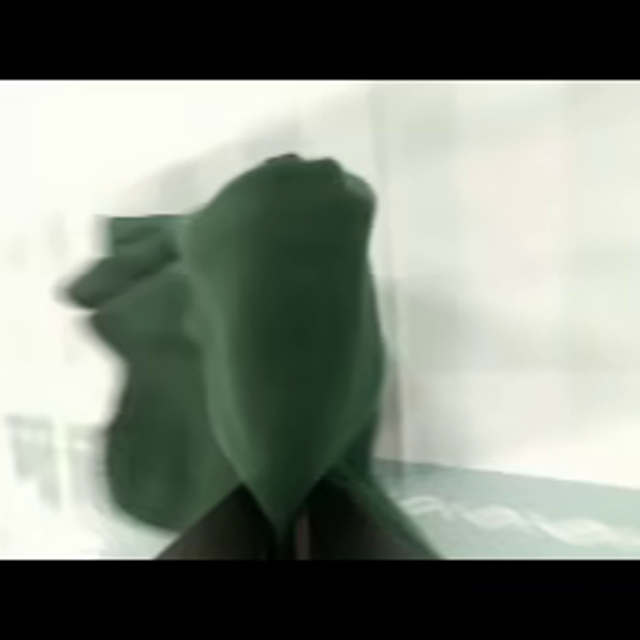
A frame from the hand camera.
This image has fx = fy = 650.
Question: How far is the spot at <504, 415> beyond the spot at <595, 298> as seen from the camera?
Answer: 3.4 centimeters

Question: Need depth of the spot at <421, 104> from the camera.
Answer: 24.9 centimeters

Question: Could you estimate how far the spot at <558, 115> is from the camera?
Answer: 21.4 centimeters

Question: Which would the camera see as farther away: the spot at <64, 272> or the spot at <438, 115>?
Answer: The spot at <64, 272>

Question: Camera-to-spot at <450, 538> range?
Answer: 27.9 centimeters

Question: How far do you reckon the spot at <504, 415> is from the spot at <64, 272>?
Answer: 34.3 centimeters

